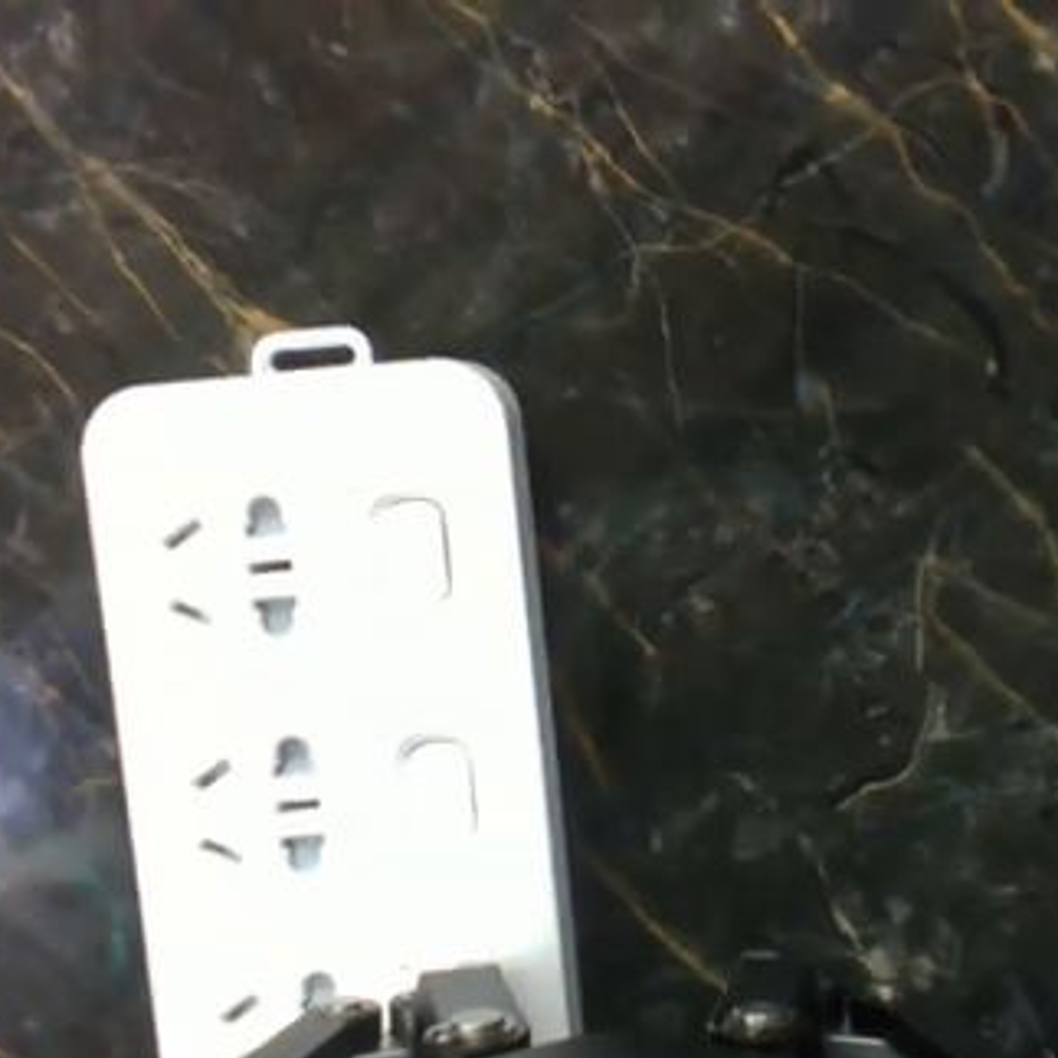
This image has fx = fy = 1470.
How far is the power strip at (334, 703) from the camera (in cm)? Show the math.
Actual size ≈ 7.2 cm
Edge pixels: (120, 731), (546, 676)
Size in pixels = √((546 − 120)² + (731 − 676)²) = 430 px
Depth = focal length × actual size ÷ size in pixels = 1470 × 7.2 ÷ 430 = 24.6 cm
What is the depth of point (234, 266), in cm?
27.1
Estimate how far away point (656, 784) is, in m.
0.278
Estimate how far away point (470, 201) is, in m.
0.268
